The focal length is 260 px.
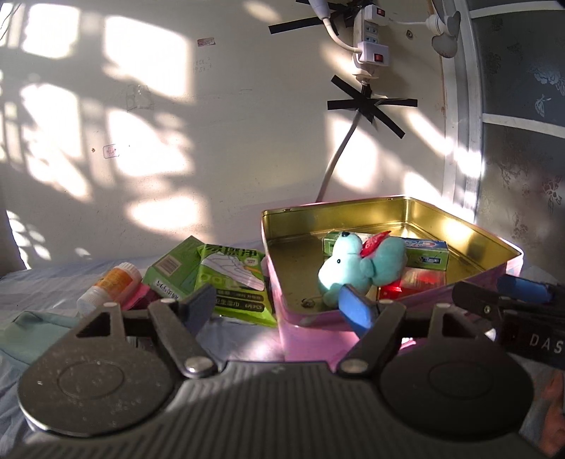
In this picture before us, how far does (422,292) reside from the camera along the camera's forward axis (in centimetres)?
18.7

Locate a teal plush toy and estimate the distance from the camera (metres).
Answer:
(356, 265), 0.263 metres

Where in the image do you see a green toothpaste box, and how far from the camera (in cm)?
[423,252], 32.7 cm

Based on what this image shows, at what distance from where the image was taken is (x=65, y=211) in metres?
0.41

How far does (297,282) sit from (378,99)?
394 mm

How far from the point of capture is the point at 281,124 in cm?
45.3

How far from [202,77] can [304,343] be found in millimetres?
429

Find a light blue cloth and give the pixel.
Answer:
[24, 328]

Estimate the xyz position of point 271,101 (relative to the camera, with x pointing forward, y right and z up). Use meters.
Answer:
(0.434, -0.008, 0.225)

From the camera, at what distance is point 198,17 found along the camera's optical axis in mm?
345

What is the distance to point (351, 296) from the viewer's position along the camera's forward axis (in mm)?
124

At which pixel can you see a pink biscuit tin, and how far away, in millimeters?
(310, 322), 184 millimeters

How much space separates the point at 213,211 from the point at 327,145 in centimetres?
24.9

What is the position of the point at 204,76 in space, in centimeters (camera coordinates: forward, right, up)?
(39.1, -12.3, 26.2)

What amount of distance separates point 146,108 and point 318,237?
390mm

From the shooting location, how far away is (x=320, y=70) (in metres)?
0.43

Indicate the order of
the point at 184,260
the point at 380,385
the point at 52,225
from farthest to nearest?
the point at 52,225, the point at 184,260, the point at 380,385

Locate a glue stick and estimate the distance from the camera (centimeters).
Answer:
[105, 285], 27.6 centimeters

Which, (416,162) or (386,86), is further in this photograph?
(416,162)

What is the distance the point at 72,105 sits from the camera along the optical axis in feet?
1.12

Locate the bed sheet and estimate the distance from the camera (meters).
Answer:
(53,278), 0.379 meters

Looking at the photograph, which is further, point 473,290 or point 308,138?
point 308,138

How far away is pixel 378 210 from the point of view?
0.49 metres
